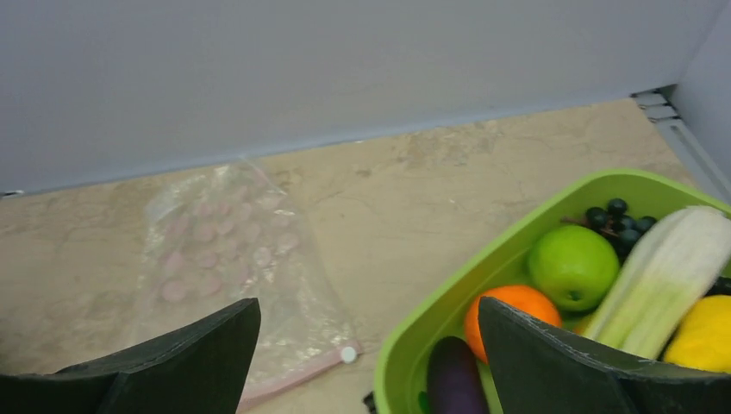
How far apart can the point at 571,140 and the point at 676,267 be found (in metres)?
0.259

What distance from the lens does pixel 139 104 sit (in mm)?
549

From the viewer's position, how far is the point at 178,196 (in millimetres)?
587

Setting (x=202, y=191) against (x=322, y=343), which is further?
(x=202, y=191)

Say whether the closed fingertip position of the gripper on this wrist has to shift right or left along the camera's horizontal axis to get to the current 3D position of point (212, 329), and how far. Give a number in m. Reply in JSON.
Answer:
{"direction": "left", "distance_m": 0.041}

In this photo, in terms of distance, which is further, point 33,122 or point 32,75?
point 33,122

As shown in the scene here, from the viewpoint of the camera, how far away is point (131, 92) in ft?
1.748

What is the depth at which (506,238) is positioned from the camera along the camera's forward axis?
1.162 feet

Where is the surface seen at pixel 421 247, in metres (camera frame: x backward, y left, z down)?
(-0.455, -0.061, 0.044)

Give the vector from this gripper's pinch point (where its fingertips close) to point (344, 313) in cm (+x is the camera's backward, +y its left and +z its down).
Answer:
(-27.7, 2.9, 7.9)

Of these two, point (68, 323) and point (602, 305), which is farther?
point (68, 323)

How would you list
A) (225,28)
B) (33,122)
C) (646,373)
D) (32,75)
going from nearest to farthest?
(646,373) < (225,28) < (32,75) < (33,122)

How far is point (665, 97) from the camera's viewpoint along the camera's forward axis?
0.562 m

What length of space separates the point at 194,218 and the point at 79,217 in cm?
21.8

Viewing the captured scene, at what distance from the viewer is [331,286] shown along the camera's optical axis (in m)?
0.446

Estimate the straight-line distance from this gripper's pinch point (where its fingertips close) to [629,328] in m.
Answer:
0.247

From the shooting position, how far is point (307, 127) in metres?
0.588

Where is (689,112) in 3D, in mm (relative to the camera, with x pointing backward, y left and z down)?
(-529, -454, -142)

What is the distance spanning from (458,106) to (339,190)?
22.0cm

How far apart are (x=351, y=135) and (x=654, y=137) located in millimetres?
421

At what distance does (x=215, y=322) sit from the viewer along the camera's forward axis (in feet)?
0.349

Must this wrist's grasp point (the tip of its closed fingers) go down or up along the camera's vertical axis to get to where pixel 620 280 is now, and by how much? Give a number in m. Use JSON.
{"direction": "down", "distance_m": 0.023}

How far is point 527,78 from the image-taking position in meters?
0.530

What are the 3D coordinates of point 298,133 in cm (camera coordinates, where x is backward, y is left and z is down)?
(-59.5, 11.7, -12.5)

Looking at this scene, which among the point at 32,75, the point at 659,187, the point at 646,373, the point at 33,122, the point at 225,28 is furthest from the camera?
the point at 33,122

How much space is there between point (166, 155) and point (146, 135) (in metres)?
0.045

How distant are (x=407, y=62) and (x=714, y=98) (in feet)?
1.343
